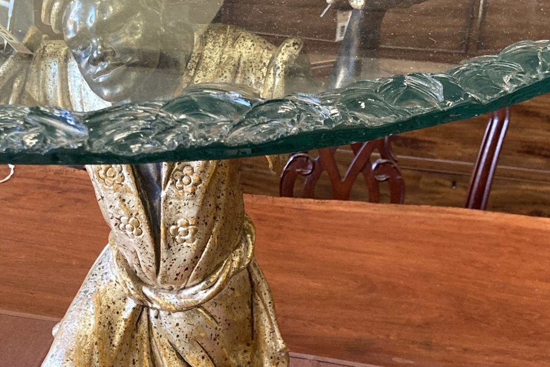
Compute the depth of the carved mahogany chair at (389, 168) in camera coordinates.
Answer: 330.0 centimeters.
